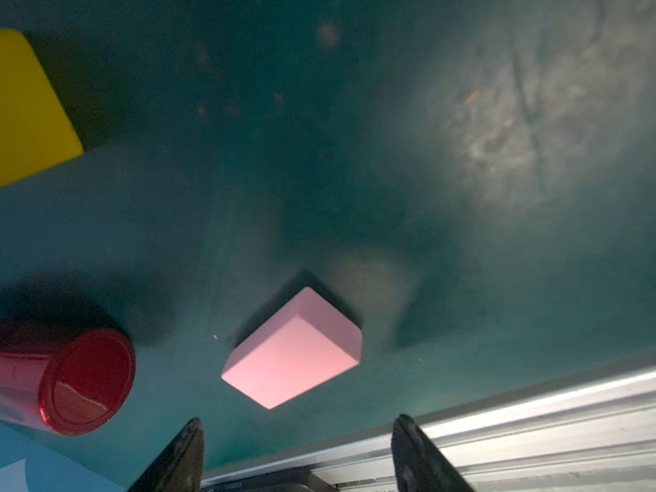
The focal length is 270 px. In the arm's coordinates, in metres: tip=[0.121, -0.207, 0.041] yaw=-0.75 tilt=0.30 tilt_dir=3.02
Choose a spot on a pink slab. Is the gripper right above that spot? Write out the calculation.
Pink slab: pixel (293, 349)
Spot straight below the gripper: (307, 375)
Error right in the image ≈ -0.005 m
Error up in the image ≈ 0.013 m
Image right, in the arm's axes = (cos(yaw), sin(yaw)) = (cos(-0.75), sin(-0.75)) = (0.732, -0.682)
Image up, in the arm's axes = (-sin(yaw), cos(yaw)) = (0.682, 0.732)
Move = error right × image right + error up × image up = -0.005 × (0.732, -0.682) + 0.013 × (0.682, 0.732) = (0.005, 0.013) m
Goal = tip + move = (0.121, -0.207) + (0.005, 0.013) = (0.126, -0.194) m
Distance to move = √(0.005² + 0.013²) = 0.014 m
Lined up (within 0.02 m)? 0.014 < 0.02, so yes
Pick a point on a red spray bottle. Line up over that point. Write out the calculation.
Red spray bottle: pixel (24, 374)
Spot straight below the gripper: (307, 375)
Error right in the image ≈ -0.121 m
Error up in the image ≈ -0.009 m
Image right, in the arm's axes = (cos(yaw), sin(yaw)) = (cos(-0.75), sin(-0.75)) = (0.732, -0.682)
Image up, in the arm's axes = (-sin(yaw), cos(yaw)) = (0.682, 0.732)
Move = error right × image right + error up × image up = -0.121 × (0.732, -0.682) + (-0.009) × (0.682, 0.732) = (-0.095, 0.076) m
Goal = tip + move = (0.121, -0.207) + (-0.095, 0.076) = (0.026, -0.131) m
Distance to move = √((-0.095)² + 0.076²) = 0.122 m
Lined up to begin with (within 0.02 m)? 0.122 ≥ 0.02, so no
